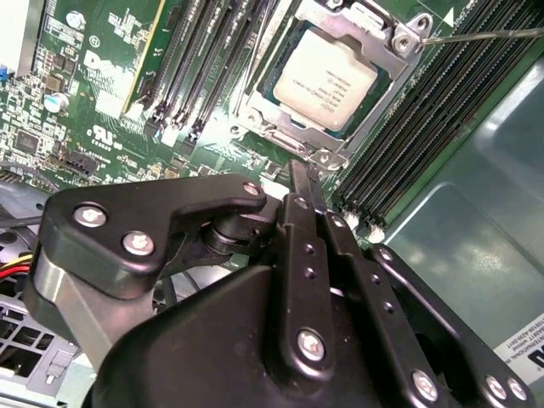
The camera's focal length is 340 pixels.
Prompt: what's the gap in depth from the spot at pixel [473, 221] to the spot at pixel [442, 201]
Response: roughly 2.6 centimeters

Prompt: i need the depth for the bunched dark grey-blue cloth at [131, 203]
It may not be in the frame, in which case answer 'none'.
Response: none

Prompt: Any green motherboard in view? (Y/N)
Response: Y

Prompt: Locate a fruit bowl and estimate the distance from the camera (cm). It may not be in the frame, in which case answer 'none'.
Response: none

